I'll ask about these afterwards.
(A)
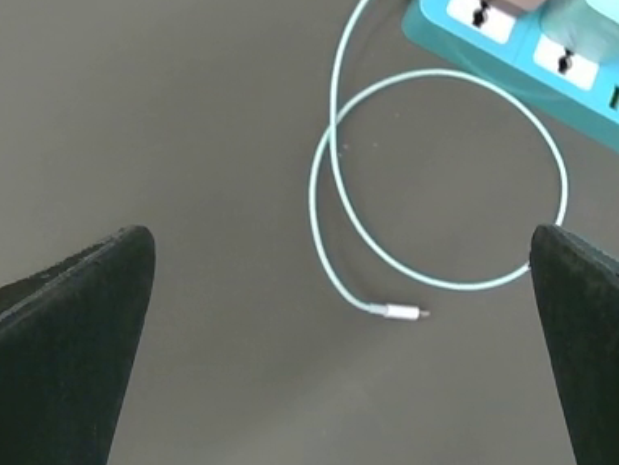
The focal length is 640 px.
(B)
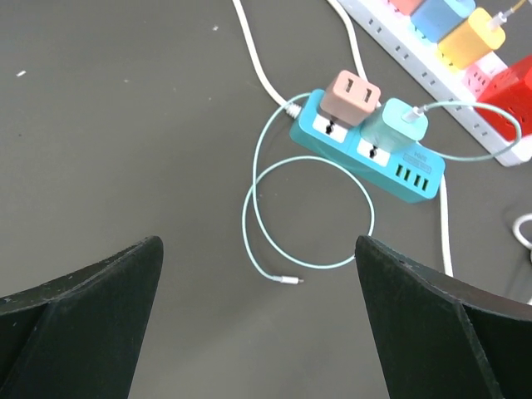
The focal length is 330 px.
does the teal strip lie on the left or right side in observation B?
right
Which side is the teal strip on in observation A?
right
